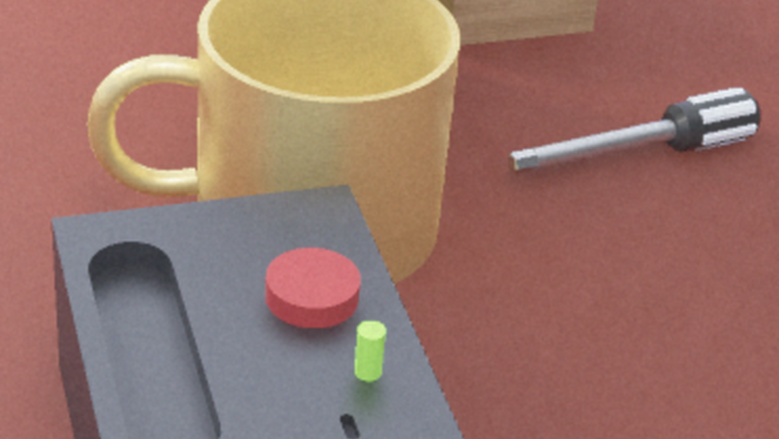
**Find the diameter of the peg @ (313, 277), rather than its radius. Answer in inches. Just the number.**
1

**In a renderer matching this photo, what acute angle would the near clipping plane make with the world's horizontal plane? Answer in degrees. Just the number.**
53

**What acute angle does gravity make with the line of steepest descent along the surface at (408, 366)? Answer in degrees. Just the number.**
90

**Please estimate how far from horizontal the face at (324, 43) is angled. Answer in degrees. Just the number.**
90

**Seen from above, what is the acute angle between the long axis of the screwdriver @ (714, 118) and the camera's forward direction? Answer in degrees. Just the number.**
62

